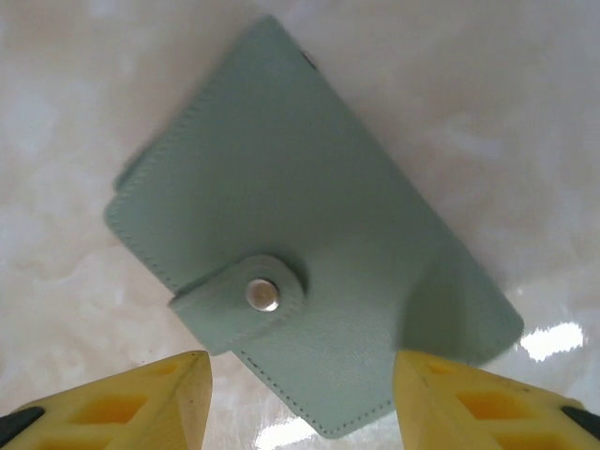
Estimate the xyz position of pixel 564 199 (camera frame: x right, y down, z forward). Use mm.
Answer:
(73, -8, 101)

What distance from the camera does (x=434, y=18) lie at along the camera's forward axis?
97 mm

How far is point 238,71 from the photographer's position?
9.5cm

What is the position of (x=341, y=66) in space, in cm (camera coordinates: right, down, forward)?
(1.2, -4.6, 10.5)

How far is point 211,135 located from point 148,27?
0.045 metres

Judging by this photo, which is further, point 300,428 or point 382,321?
point 300,428

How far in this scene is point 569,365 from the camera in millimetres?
110

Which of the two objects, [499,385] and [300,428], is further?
[300,428]

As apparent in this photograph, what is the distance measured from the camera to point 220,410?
0.140 metres

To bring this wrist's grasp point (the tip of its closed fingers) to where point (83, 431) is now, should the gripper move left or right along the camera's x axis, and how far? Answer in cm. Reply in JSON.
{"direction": "left", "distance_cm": 3.5}

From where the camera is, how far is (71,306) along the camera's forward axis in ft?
0.470

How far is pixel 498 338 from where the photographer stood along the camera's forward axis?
9.8cm

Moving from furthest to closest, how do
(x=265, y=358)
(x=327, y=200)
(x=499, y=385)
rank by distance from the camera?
(x=265, y=358)
(x=327, y=200)
(x=499, y=385)

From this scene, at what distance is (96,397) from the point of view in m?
0.069

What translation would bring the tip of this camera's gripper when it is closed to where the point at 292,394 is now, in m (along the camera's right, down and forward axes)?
(-0.003, 0.019, 0.029)

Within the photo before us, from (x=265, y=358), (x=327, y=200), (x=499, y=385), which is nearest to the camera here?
(x=499, y=385)

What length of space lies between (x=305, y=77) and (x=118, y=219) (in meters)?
0.072

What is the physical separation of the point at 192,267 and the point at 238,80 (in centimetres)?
5.6

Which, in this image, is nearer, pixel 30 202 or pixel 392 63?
pixel 392 63

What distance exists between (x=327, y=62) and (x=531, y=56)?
0.053 metres

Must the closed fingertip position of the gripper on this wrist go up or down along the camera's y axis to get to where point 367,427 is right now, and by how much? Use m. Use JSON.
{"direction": "down", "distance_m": 0.035}

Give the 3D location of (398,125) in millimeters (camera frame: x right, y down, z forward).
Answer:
(28, -30, 105)

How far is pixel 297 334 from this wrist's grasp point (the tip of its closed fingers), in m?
0.018

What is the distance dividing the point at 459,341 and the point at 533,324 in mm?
29

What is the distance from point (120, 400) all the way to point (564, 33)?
0.437ft

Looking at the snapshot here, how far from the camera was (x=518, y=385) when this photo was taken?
0.071 meters

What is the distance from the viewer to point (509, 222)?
0.105 meters
